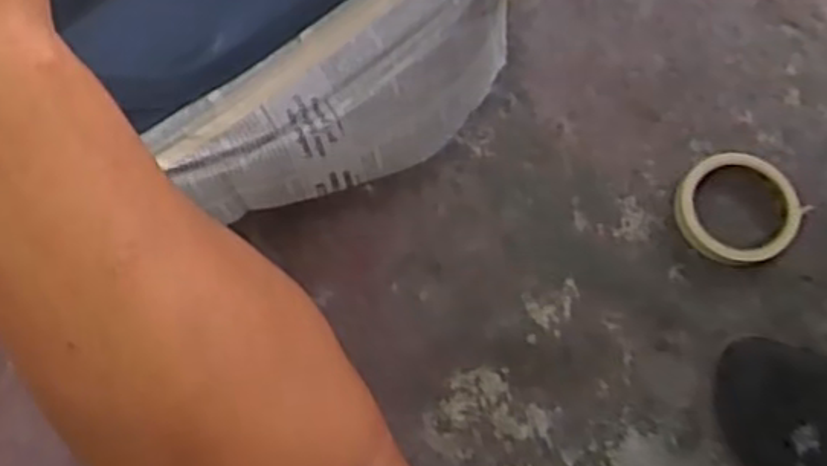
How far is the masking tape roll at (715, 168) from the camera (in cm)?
79.7
